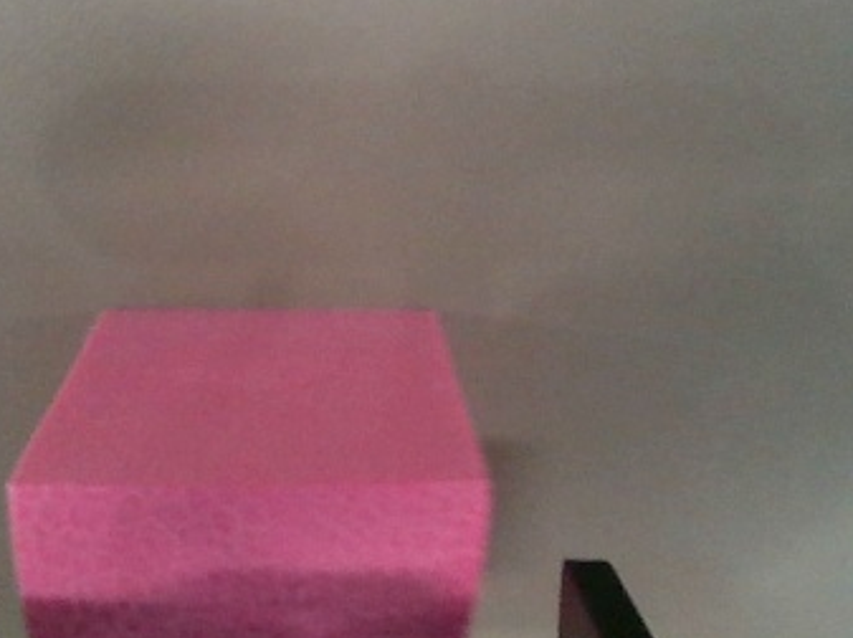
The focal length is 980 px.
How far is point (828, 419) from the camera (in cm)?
18.6
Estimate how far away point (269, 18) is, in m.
0.15
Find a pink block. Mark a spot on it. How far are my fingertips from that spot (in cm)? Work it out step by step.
Where the fingertips would meet: pixel (275, 609), depth ≈ 16.4 cm
Pink block: pixel (254, 505), depth ≈ 11.7 cm
Forward = object depth - fingertip depth = 11.7 - 16.4 = -4.7 cm
Right of the fingertips ≈ 0.0 cm
Down from the fingertips ≈ -3.0 cm
Distance = sqrt(forward^2 + right^2 + down^2) = sqrt((-4.7)^2 + 0.0^2 + (-3.0)^2) = 5.6 cm
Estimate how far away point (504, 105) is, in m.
0.16
